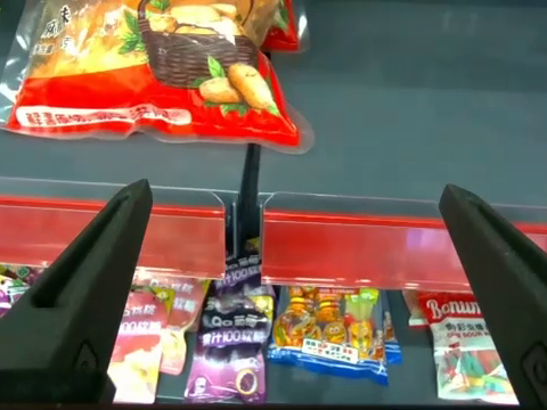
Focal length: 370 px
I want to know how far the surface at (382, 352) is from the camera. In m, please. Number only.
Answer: 0.510
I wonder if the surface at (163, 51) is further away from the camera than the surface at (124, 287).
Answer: yes
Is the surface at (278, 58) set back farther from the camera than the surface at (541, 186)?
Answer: yes
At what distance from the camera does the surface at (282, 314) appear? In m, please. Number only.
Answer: 0.535
